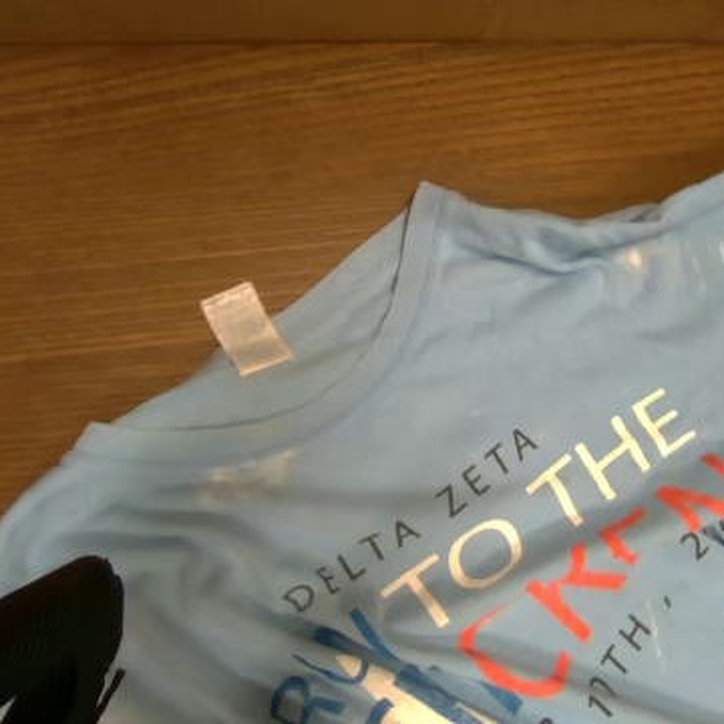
Q: Down or up: in the picture, where is the small white rectangular label compared with the fabric at x=439, y=525?
A: up
Q: Which sideways direction, as seen in the image, moves the gripper toward the small white rectangular label?
A: left
Q: Is the small white rectangular label to the left or right of the fabric at x=439, y=525 in the image?
A: left
